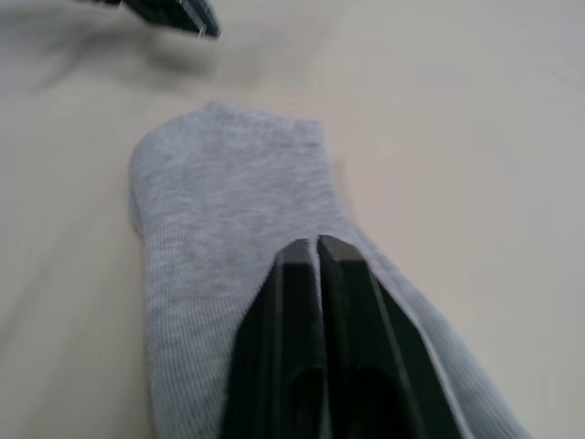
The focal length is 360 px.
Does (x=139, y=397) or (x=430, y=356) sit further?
(x=139, y=397)

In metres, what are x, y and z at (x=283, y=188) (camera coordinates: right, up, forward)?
(-0.004, 0.012, 0.145)

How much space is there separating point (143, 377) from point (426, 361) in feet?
0.273

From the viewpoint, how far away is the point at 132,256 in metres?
0.137

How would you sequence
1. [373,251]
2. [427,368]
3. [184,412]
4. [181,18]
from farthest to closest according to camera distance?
[181,18], [373,251], [184,412], [427,368]

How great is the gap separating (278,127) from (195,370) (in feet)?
0.363

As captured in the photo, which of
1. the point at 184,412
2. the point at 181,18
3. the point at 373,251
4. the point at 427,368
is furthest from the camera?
the point at 181,18

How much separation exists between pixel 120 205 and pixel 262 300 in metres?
0.117

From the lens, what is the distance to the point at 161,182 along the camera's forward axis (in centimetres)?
14.4

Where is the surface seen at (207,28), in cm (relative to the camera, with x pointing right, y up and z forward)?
(-5.1, 11.1, 21.0)

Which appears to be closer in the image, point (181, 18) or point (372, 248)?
point (372, 248)

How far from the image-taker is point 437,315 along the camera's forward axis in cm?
10.8

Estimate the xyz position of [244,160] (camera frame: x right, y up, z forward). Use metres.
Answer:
(-0.021, 0.024, 0.153)

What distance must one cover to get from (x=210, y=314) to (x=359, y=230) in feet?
0.198

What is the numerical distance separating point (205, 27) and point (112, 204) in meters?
0.119

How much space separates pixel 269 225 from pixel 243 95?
128 mm

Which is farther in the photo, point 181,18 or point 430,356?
point 181,18

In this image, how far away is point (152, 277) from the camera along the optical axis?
0.384 feet

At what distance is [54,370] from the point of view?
11.4cm

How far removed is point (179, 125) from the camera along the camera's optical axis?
0.542 feet

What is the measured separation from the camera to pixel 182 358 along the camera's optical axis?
9.6 centimetres

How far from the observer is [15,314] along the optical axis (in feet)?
0.421

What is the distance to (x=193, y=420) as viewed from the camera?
0.084 metres
